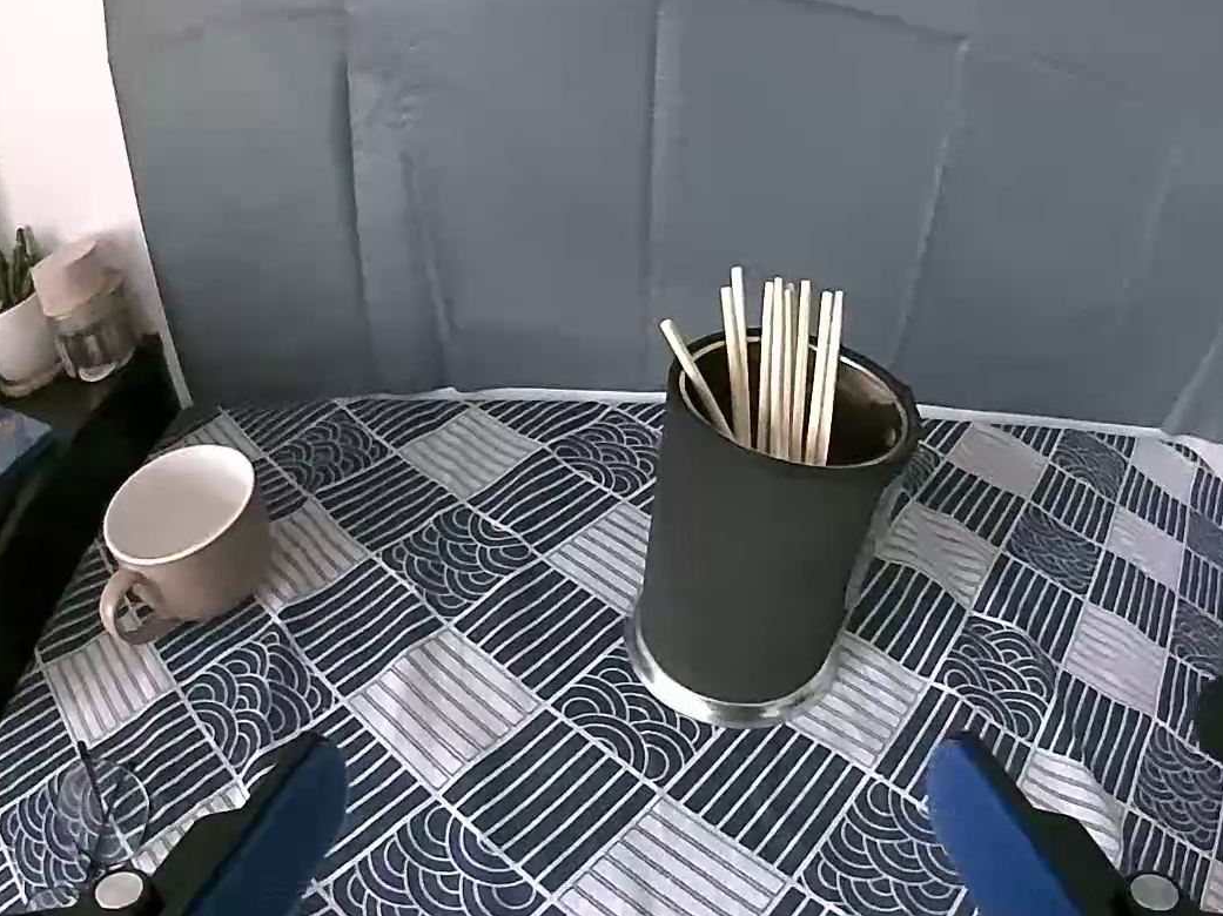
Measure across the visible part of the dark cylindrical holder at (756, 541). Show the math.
True size ≈ 9.4 cm
Edge pixels: (651, 516), (863, 550)
Apparent size = √((863 - 651)² + (550 - 516)²) = 215 px
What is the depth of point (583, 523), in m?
0.460
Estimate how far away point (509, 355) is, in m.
0.530
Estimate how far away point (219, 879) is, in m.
0.069
